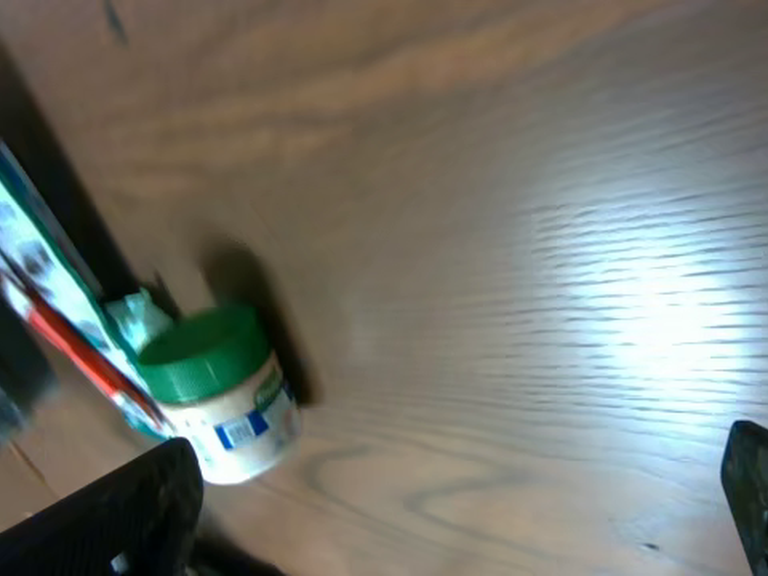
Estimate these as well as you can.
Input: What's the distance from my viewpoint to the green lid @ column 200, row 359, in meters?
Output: 0.259
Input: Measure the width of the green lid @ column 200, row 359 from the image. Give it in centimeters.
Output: 6.2
